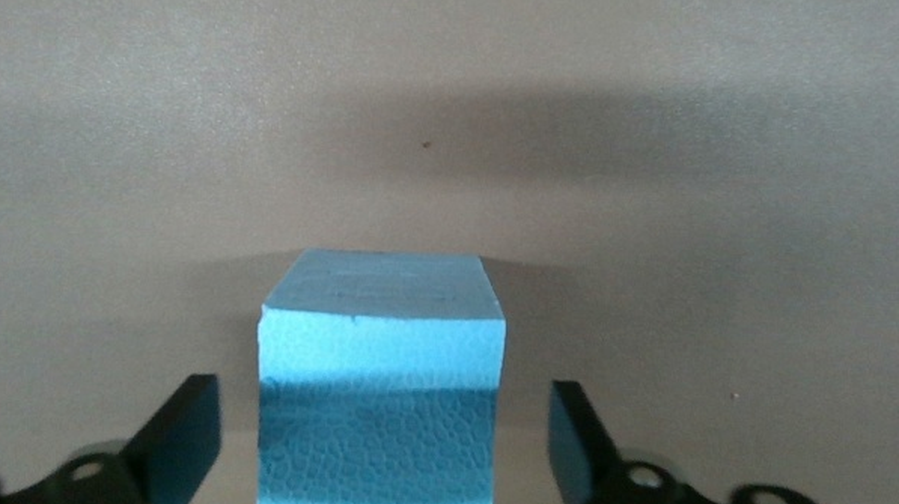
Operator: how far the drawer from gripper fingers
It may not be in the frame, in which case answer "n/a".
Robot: n/a
